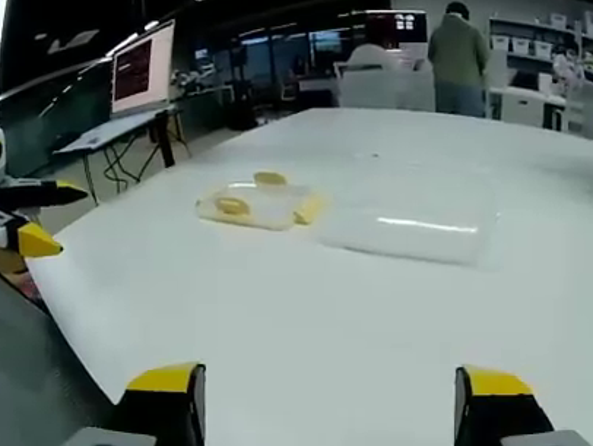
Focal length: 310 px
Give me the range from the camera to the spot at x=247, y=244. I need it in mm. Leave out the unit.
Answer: 376
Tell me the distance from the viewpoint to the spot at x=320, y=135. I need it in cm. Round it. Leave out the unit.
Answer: 83
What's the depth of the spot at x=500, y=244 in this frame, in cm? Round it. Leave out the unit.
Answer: 30
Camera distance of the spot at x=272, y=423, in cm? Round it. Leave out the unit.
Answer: 17
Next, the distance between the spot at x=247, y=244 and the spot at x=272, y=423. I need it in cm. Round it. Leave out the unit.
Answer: 23
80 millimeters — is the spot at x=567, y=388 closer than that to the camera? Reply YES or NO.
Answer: NO.
